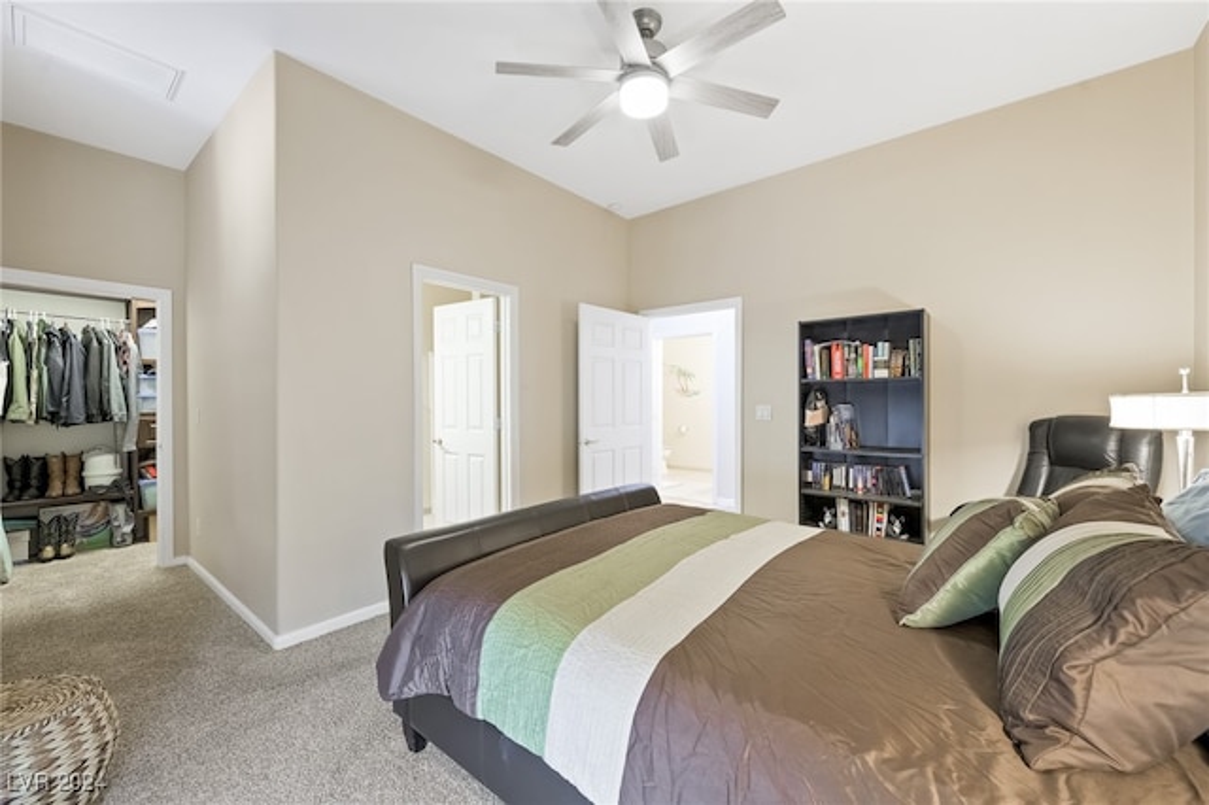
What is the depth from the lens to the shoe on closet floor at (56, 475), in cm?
407.4
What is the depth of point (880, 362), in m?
3.312
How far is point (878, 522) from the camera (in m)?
3.365
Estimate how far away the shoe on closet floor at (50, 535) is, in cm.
392.0
